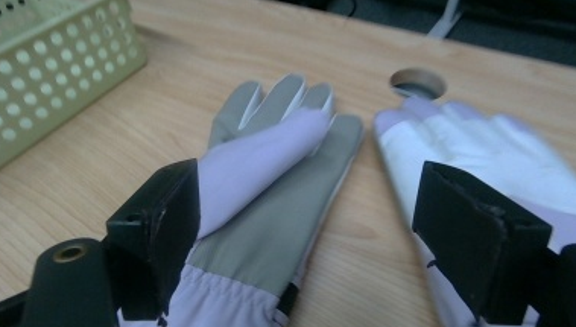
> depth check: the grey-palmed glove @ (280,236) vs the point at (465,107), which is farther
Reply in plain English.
Of the two, the grey-palmed glove @ (280,236) and the point at (465,107), the farther is the point at (465,107).
